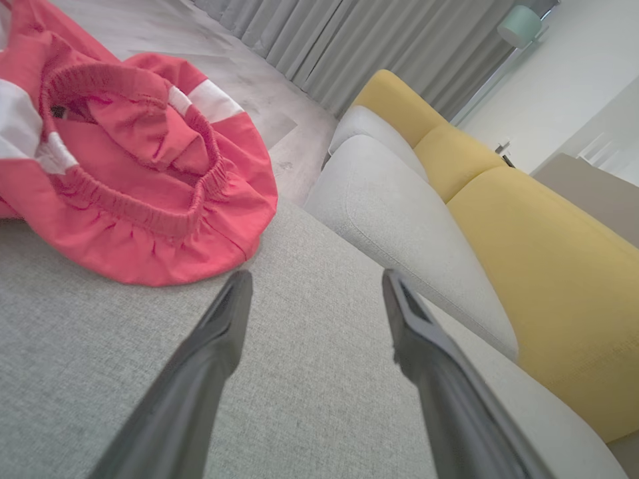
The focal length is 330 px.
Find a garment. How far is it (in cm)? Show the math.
Pixel: (109, 150)
Endpoints: (55, 248), (120, 62)
Span in the image = sqrt((120 - 55)^2 + (248 - 62)^2) = 197 px
Real span ≈ 10.3 cm
Depth = focal length * real span / span in the image = 330 * 10.3 / 197 = 17.3 cm
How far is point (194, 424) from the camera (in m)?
0.060
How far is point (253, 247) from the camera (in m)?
0.253
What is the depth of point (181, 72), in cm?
24.6
